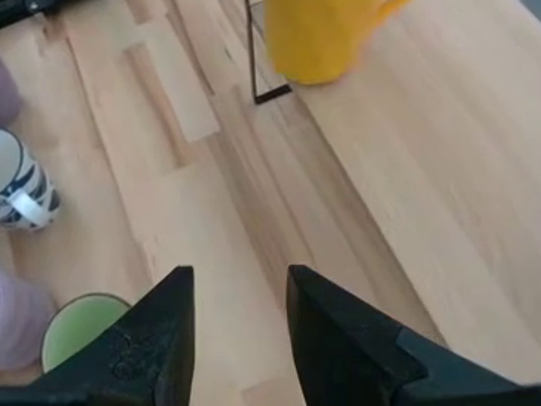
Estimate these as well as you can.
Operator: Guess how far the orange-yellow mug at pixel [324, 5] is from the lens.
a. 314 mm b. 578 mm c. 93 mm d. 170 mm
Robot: a
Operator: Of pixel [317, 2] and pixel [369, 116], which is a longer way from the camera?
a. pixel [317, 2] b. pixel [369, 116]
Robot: b
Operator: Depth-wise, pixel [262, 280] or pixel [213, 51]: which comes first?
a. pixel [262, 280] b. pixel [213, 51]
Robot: a
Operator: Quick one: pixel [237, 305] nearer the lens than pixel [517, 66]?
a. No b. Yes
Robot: a
